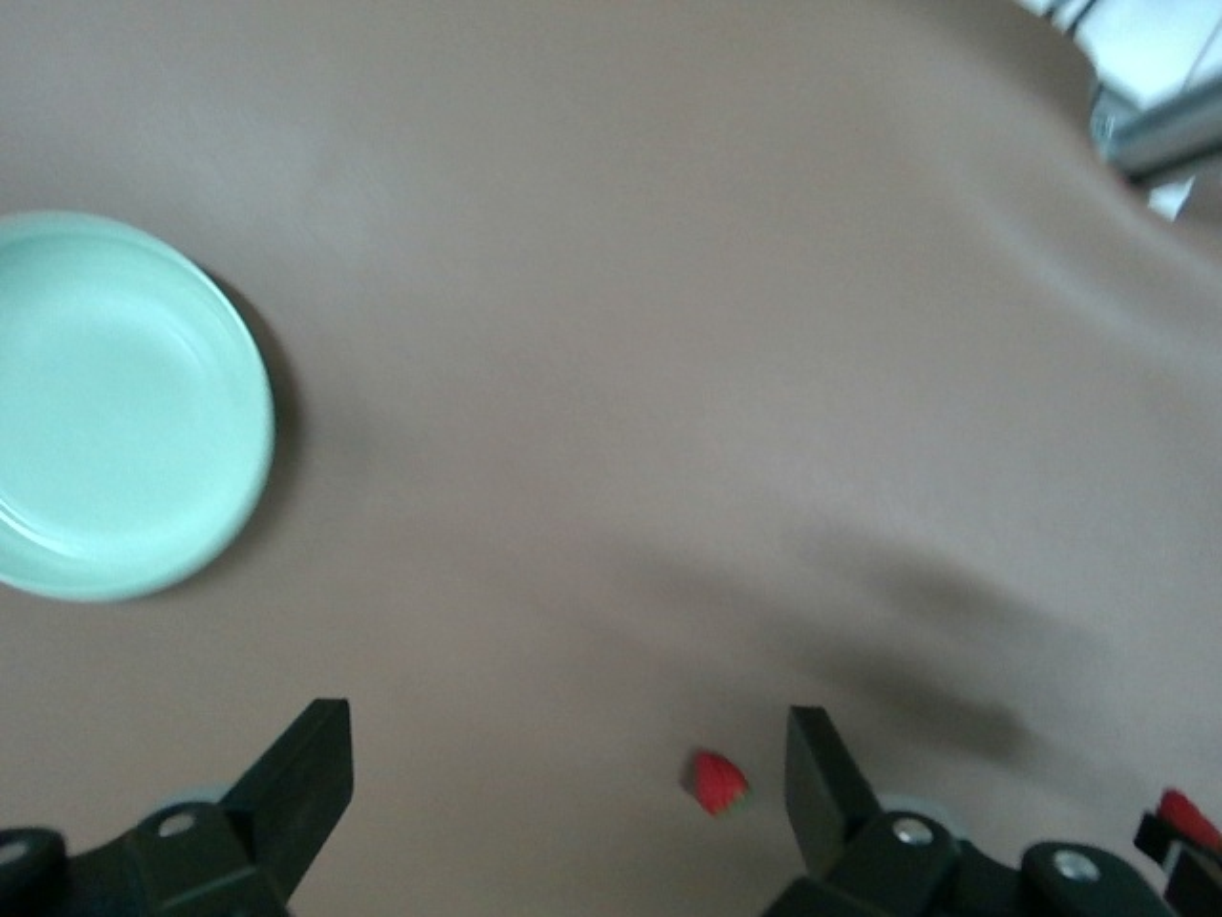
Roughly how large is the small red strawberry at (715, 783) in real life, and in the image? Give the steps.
True size ≈ 3.6 cm
Edges: (693, 761), (738, 805)
Size in pixels = √((738 - 693)² + (805 - 761)²) = 63 px
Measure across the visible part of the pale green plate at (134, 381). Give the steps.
True size ≈ 19.2 cm
Edges: (136, 230), (136, 593)
Size in pixels = 593 - 230 = 363 px
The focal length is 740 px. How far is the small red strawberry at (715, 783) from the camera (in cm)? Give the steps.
Depth = focal length × true size / size in pixels = 740 × 3.6 / 63 = 42.3 cm
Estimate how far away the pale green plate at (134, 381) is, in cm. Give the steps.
Depth = focal length × true size / size in pixels = 740 × 19.2 / 363 = 39.1 cm
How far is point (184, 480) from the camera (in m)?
0.407
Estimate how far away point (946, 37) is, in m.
0.425
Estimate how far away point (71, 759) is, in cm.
42.4
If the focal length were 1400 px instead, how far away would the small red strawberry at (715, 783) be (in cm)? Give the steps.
Depth = focal length × true size / size in pixels = 1400 × 3.6 / 63 = 80.0 cm
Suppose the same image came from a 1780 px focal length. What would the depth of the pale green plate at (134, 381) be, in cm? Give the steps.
Depth = focal length × true size / size in pixels = 1780 × 19.2 / 363 = 94.1 cm
